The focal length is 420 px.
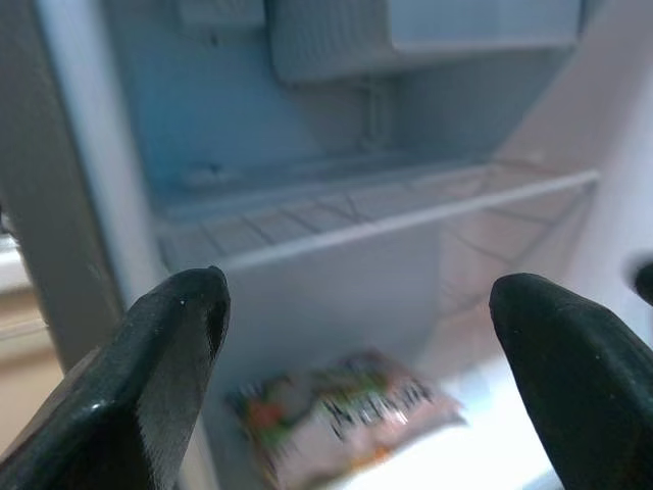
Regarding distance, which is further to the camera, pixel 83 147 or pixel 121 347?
pixel 83 147

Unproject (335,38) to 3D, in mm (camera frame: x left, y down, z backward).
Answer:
(-5, -154, -307)

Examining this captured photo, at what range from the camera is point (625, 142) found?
0.30 m

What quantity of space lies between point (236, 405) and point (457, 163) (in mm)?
311

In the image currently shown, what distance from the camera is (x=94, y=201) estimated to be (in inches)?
4.69

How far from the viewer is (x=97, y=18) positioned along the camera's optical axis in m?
0.11

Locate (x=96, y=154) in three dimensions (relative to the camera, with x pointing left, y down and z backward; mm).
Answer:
(64, -25, -114)

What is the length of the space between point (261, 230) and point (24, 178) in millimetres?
169

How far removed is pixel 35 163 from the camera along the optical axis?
0.12 m

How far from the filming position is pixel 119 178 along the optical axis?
120mm

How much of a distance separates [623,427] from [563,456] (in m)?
0.02

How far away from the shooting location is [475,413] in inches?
13.27

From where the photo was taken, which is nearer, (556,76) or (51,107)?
(51,107)

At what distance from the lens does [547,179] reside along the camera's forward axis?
361mm

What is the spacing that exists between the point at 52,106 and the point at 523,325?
0.424 ft

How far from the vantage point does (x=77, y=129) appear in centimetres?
11.1

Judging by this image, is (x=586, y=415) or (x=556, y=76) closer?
(x=586, y=415)

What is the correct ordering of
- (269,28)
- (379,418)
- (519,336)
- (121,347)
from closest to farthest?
(121,347) < (519,336) < (379,418) < (269,28)

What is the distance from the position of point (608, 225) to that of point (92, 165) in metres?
0.36

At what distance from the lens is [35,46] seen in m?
0.11

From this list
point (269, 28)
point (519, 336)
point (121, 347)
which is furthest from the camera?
point (269, 28)

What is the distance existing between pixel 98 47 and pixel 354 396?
0.29 m

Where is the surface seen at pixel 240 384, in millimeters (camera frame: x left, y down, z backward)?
(77, 119, -358)
